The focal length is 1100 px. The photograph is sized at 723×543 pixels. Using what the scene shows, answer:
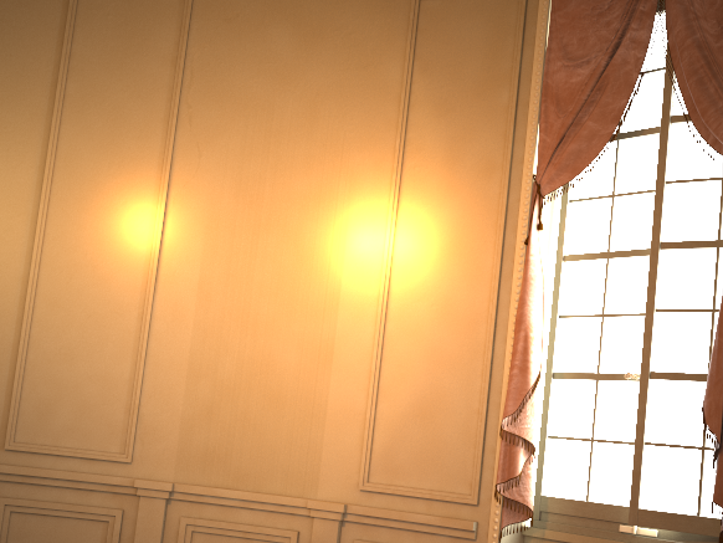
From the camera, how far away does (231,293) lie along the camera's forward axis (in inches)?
248

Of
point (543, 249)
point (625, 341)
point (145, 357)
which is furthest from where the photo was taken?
point (145, 357)

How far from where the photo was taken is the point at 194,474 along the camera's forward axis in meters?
6.15

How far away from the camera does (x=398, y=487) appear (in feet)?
19.0

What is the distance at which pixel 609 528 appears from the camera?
208 inches

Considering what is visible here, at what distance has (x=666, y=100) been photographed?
5.38m

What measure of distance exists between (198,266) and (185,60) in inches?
48.7

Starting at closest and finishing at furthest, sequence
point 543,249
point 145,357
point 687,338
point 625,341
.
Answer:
1. point 687,338
2. point 625,341
3. point 543,249
4. point 145,357

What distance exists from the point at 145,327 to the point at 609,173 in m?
2.70

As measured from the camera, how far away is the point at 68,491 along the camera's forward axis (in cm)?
615

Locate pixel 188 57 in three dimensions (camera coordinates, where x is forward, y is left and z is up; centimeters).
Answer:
(658, 102, 126)

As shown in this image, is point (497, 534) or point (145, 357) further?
point (145, 357)

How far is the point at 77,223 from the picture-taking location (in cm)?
638

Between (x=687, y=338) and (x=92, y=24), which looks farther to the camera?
(x=92, y=24)

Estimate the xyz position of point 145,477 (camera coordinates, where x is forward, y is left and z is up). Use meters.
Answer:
(6.17, 1.22, -1.16)

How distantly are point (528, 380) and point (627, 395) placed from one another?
490mm

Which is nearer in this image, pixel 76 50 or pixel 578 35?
pixel 578 35

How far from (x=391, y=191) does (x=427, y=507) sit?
1.74 m

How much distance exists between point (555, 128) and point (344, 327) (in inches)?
61.6

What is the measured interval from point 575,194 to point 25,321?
313 cm

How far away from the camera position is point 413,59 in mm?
6260

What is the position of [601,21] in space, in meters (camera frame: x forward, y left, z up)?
(5.66, -1.22, 1.26)

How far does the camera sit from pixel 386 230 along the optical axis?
6.11m
